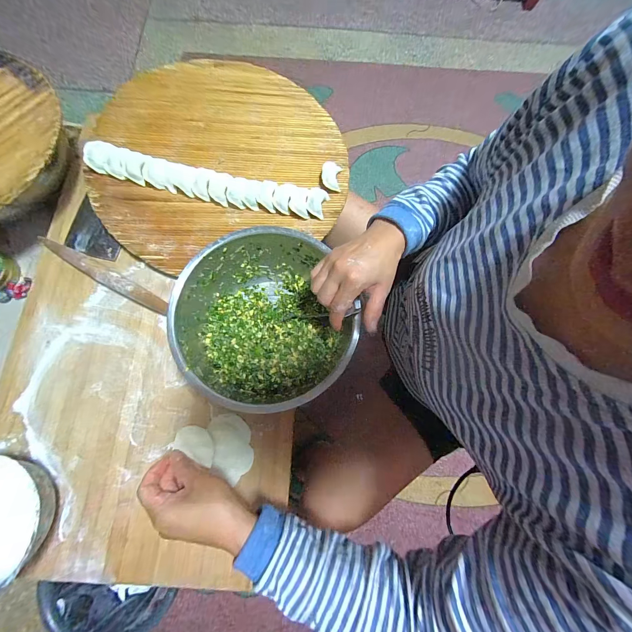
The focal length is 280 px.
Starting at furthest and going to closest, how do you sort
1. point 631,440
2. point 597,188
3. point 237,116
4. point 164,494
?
point 237,116 → point 164,494 → point 597,188 → point 631,440

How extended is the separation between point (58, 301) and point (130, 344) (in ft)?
0.480

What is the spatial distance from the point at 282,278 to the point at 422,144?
1.099 m

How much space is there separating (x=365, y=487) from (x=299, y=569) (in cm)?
19.0

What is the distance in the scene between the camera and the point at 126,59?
122.8cm

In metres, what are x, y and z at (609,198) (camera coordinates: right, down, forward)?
(0.184, -0.073, 0.176)

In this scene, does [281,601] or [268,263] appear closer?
[281,601]

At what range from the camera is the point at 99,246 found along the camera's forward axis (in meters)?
0.486

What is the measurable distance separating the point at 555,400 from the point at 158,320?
499mm

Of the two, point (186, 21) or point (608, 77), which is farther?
point (186, 21)

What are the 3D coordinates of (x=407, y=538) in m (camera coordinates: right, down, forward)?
(0.260, 0.636, 0.804)

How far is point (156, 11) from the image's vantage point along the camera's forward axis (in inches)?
51.11

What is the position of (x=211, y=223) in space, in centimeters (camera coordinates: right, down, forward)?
(-18.1, -15.9, 48.8)

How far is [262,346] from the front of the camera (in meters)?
0.392

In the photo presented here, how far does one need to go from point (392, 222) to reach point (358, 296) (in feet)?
0.337

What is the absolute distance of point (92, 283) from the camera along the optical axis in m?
0.467

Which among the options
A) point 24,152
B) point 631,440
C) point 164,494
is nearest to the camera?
point 631,440

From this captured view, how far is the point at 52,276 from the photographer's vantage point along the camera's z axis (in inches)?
18.53

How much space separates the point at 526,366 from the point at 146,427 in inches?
18.75

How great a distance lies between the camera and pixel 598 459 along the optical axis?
0.170 m

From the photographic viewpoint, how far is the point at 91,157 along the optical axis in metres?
0.466

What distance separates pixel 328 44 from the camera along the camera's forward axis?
1.286 meters

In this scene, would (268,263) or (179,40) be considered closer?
(268,263)
